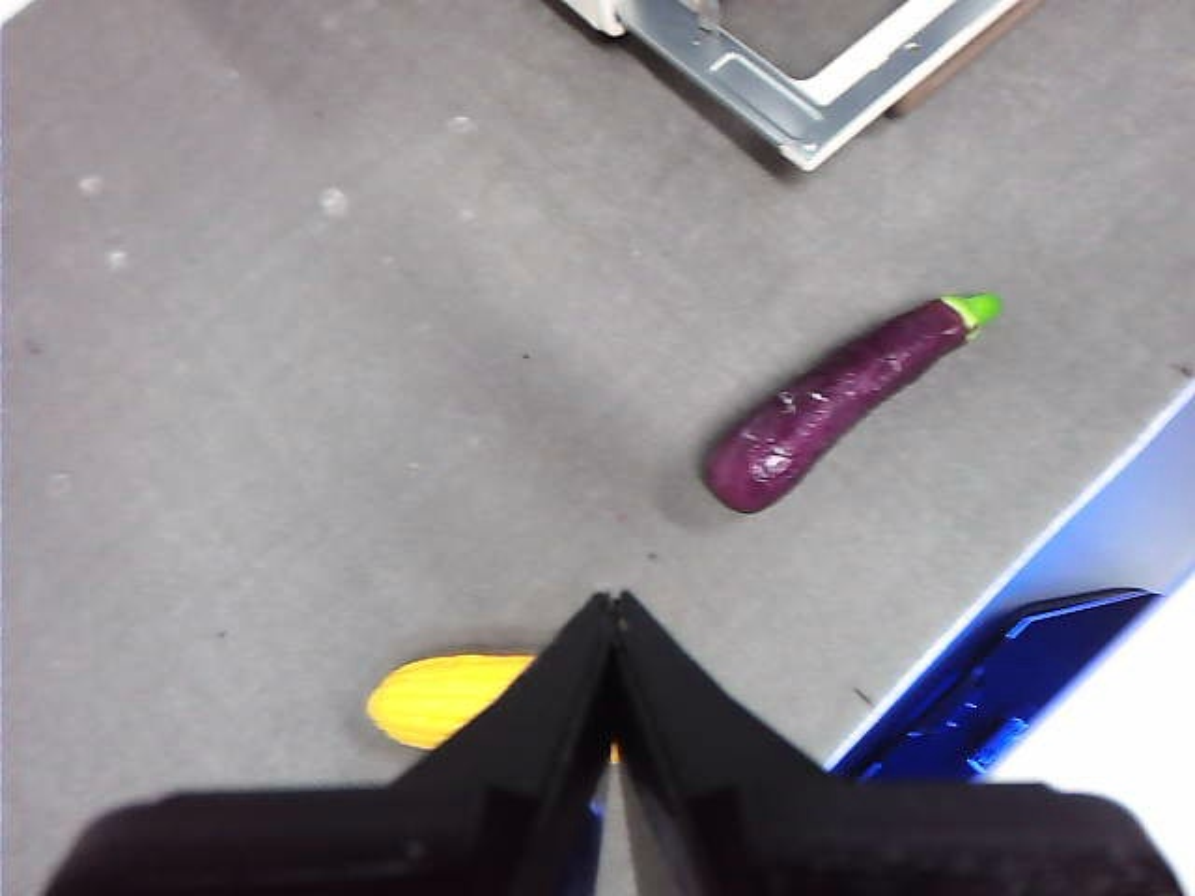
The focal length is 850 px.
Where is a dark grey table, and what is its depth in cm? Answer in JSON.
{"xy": [338, 413], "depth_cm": 48.7}
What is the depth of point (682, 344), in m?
0.459
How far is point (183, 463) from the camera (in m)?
0.496
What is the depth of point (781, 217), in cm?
47.2
